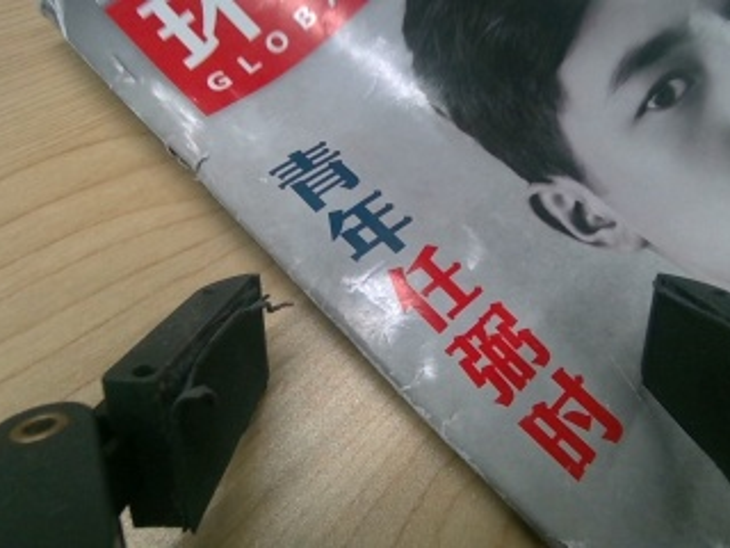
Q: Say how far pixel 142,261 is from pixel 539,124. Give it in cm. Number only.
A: 10.3
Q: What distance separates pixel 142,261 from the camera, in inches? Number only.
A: 4.5
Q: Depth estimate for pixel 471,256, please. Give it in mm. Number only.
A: 101
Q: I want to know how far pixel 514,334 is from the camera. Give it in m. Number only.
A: 0.096
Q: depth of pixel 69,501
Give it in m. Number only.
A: 0.050
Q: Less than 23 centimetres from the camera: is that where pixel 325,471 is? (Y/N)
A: Y
